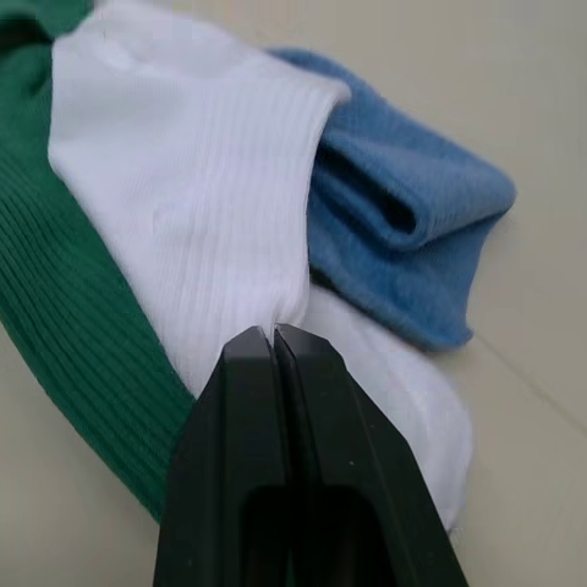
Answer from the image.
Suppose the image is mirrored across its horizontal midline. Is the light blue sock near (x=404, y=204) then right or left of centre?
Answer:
Right
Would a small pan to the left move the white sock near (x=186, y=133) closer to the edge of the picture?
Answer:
No
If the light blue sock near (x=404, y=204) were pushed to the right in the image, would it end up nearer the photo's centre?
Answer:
No
